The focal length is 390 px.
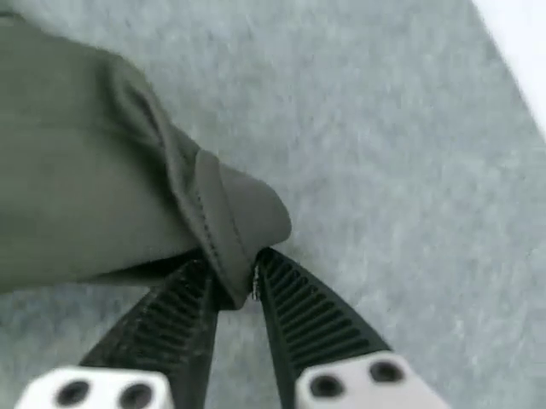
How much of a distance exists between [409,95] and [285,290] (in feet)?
0.63

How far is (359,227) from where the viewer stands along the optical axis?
0.706 ft

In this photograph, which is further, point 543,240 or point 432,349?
point 543,240

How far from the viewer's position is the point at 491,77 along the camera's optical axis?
0.954 ft

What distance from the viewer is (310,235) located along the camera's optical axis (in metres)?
0.20

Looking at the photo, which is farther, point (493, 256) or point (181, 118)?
point (493, 256)

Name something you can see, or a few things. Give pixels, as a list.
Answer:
- olive shirt (95, 179)

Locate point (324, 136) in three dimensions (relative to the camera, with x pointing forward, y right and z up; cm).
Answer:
(22.2, 3.2, 3.6)

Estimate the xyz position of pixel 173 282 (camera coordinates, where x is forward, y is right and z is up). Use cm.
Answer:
(10.9, -2.7, -2.4)

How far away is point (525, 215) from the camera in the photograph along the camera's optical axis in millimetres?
268

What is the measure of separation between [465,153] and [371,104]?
76 mm

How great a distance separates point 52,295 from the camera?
0.15 m

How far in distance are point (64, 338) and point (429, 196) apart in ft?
0.68

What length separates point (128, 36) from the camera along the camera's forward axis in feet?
0.62

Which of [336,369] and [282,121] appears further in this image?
[282,121]

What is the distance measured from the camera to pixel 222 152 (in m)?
0.19

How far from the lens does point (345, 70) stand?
239mm

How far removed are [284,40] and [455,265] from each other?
0.553 feet
